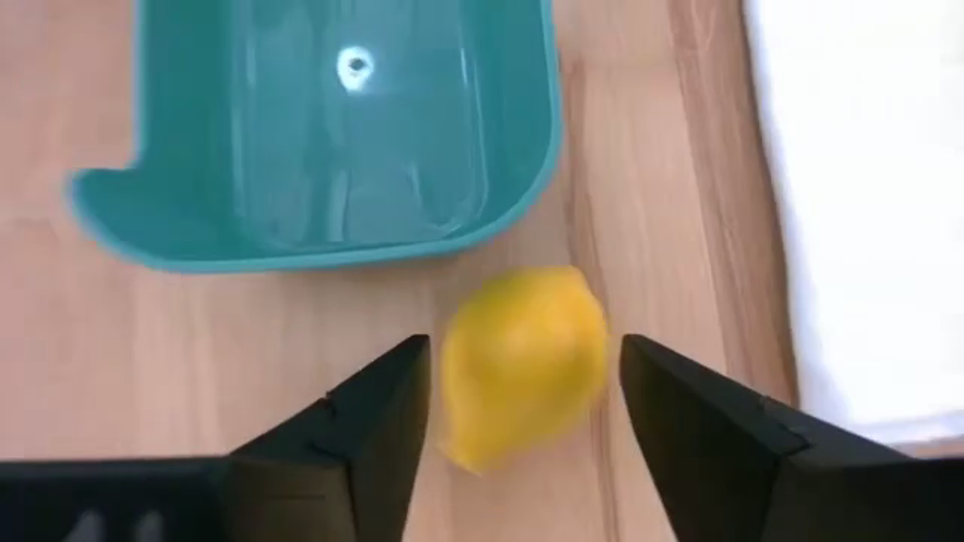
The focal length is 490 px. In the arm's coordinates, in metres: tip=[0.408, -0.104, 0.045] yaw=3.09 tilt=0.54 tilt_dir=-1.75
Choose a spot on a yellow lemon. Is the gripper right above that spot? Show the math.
Yellow lemon: pixel (523, 347)
Going straight down, the gripper lands at: (528, 361)
Error right in the image: about -0.001 m
Error up in the image: about 0.004 m
Image right, in the arm's axes = (cos(yaw), sin(yaw)) = (cos(3.09), sin(3.09)) = (-0.999, 0.052)
Image up, in the arm's axes = (-sin(yaw), cos(yaw)) = (-0.052, -0.999)
Move = error right * image right + error up * image up = -0.001 * (-0.999, 0.052) + 0.004 * (-0.052, -0.999) = (0.001, -0.004) m
Target = tip + move = (0.408, -0.104) + (0.001, -0.004) = (0.409, -0.108) m
Distance to move = sqrt(0.001^2 + (-0.004)^2) = 0.004 m
Lined up (within 0.02 m)? 0.004 < 0.02, so yes
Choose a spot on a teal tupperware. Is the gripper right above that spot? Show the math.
Teal tupperware: pixel (350, 128)
Going straight down, the gripper lands at: (528, 361)
Error right in the image: about -0.052 m
Error up in the image: about 0.076 m
Image right, in the arm's axes = (cos(yaw), sin(yaw)) = (cos(3.09), sin(3.09)) = (-0.999, 0.052)
Image up, in the arm's axes = (-sin(yaw), cos(yaw)) = (-0.052, -0.999)
Move = error right * image right + error up * image up = -0.052 * (-0.999, 0.052) + 0.076 * (-0.052, -0.999) = (0.048, -0.079) m
Target = tip + move = (0.408, -0.104) + (0.048, -0.079) = (0.456, -0.183) m
Distance to move = sqrt(0.048^2 + (-0.079)^2) = 0.092 m
Lined up (within 0.02 m)? 0.092 >= 0.02, so no
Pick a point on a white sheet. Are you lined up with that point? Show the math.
White sheet: pixel (859, 59)
Going straight down, the gripper lands at: (528, 361)
Error right in the image: about 0.123 m
Error up in the image: about 0.102 m
Image right, in the arm's axes = (cos(yaw), sin(yaw)) = (cos(3.09), sin(3.09)) = (-0.999, 0.052)
Image up, in the arm's axes = (-sin(yaw), cos(yaw)) = (-0.052, -0.999)
Move = error right * image right + error up * image up = 0.123 * (-0.999, 0.052) + 0.102 * (-0.052, -0.999) = (-0.128, -0.096) m
Target = tip + move = (0.408, -0.104) + (-0.128, -0.096) = (0.280, -0.200) m
Distance to move = sqrt((-0.128)^2 + (-0.096)^2) = 0.160 m
Lined up (within 0.02 m)? 0.160 >= 0.02, so no
